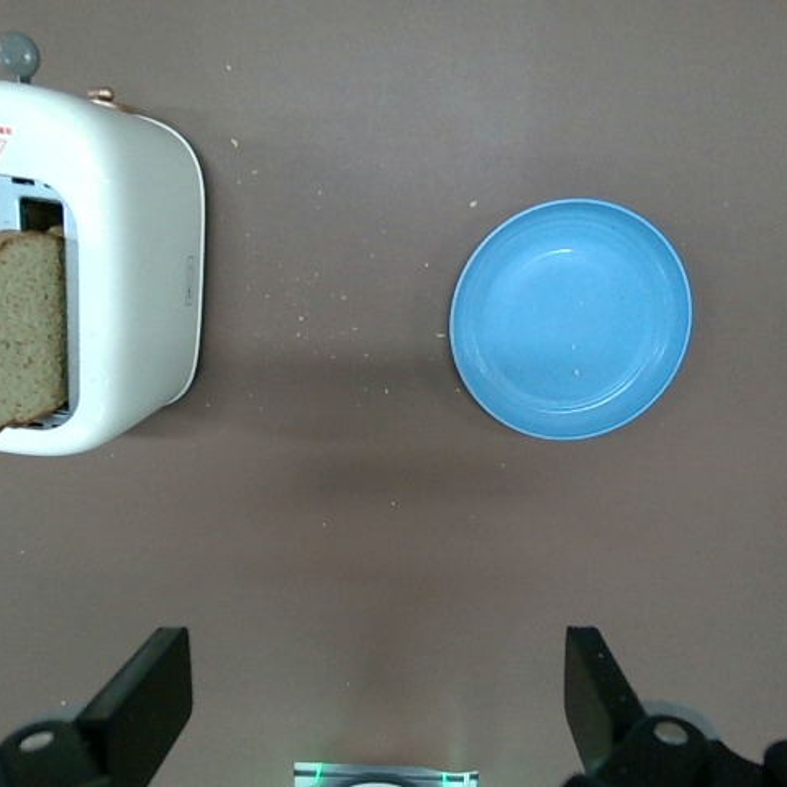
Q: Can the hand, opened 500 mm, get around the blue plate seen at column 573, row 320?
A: yes
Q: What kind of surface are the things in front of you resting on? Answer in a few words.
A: A plain brownish-grey surface
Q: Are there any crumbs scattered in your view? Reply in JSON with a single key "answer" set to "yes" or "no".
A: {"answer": "yes"}
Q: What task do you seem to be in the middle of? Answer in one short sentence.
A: I seem to be moving bread between the toaster and the plate.
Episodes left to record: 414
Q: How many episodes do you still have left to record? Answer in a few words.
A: 414 episodes
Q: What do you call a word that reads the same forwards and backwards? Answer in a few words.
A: A palindrome
